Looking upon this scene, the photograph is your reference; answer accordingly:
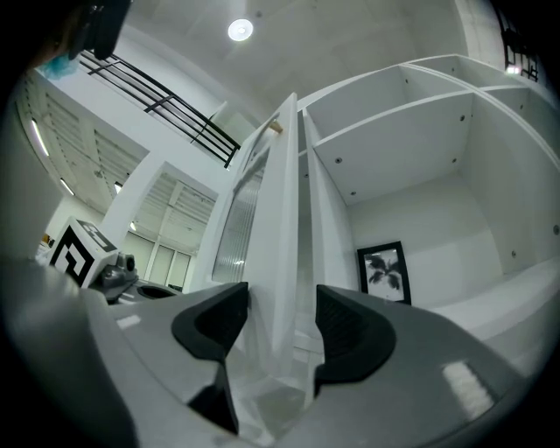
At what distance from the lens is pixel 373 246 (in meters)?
0.314

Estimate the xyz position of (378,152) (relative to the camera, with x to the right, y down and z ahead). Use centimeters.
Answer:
(21.2, -15.1, 23.4)

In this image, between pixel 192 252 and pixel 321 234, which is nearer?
pixel 321 234

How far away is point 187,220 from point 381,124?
11.739 ft

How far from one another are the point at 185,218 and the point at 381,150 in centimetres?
345.7

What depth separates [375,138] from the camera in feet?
0.687

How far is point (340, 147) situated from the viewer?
24.3 cm

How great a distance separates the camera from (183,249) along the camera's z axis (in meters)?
5.020

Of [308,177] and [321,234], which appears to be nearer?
[321,234]

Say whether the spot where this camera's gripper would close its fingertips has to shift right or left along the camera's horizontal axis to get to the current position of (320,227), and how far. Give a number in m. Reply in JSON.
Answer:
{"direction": "right", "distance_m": 0.057}

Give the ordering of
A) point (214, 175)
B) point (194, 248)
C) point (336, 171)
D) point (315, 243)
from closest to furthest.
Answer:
point (315, 243)
point (336, 171)
point (214, 175)
point (194, 248)

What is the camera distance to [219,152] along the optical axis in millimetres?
2021

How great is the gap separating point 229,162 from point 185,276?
6.294m

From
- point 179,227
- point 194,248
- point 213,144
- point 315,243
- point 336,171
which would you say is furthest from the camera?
point 194,248

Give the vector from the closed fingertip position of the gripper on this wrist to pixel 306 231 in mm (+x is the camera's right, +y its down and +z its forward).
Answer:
(95, -17, 360)

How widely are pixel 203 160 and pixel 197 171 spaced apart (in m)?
0.199

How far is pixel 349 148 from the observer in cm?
24.1

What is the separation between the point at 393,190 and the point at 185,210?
3.114 meters

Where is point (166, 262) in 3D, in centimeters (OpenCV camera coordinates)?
(-541.6, 191.4, 491.3)

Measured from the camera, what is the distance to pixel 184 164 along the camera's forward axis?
1.320 m

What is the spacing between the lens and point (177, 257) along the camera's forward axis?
5.316m

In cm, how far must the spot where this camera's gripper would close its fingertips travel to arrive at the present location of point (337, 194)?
28.6

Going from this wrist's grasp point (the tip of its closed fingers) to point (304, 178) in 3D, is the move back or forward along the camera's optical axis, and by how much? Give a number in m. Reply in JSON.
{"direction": "forward", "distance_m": 0.223}

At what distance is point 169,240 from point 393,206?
591.9 centimetres

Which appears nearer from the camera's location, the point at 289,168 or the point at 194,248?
the point at 289,168

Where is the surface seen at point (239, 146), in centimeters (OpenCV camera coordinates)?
(-83.3, -146.6, 232.1)

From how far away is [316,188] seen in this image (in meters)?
0.199
